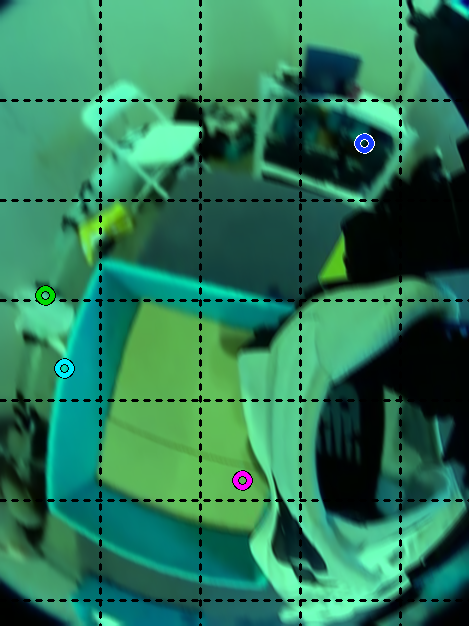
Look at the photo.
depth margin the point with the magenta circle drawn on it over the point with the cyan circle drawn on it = 89mm.
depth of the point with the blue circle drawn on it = 838mm.
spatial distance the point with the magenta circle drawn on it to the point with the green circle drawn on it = 1327mm.
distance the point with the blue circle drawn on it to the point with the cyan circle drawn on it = 1423mm.
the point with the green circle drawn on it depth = 999mm.
